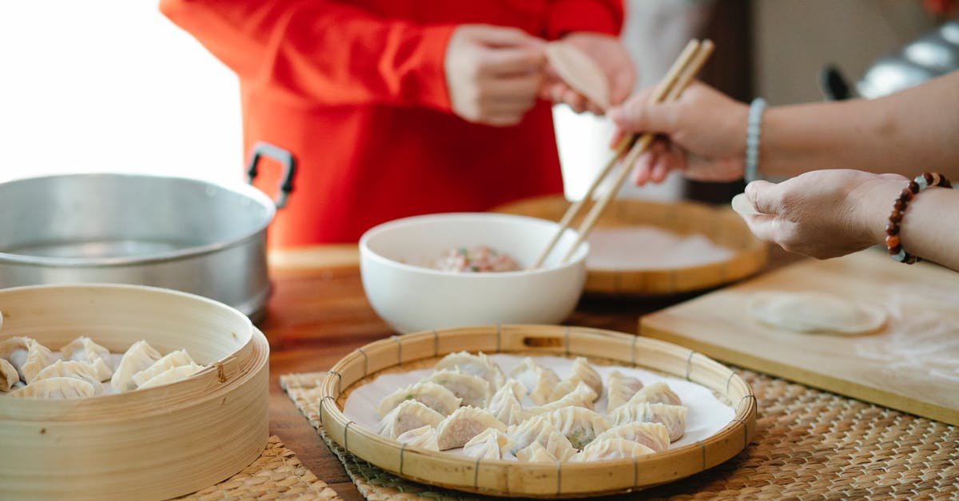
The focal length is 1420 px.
### The round wooden tray at (534, 471) length in mm? Number only.
271

### How long is the white ceramic bowl at (469, 290) in actual size in mm? Number only.
171

### Measure longest side of the white paper liner at (689, 394). In mm, please. Number only.
255

### distance from camera to the white ceramic bowl at (469, 290) in mm? Number only.
1056

### Along the viewing direction, how far away is the pair of chopsticks at (638, 149) in mm? Number only.
1204

### which one is more distant the white paper liner at (689, 394) or the round wooden tray at (534, 471)
white paper liner

